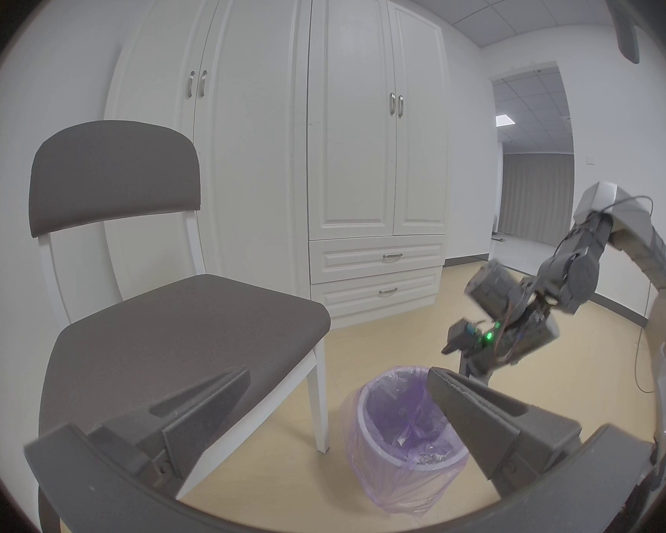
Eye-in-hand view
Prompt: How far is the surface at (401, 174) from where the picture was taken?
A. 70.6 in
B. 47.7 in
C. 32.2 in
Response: C

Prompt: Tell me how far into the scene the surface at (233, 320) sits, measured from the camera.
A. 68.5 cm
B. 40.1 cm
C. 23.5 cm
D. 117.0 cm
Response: C

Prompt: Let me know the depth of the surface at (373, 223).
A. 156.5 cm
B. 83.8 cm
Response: B

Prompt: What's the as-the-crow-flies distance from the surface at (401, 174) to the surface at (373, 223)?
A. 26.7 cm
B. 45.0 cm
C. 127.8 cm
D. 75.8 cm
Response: A

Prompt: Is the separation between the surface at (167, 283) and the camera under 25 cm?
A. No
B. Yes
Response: A

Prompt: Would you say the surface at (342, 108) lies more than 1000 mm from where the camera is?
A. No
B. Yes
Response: A

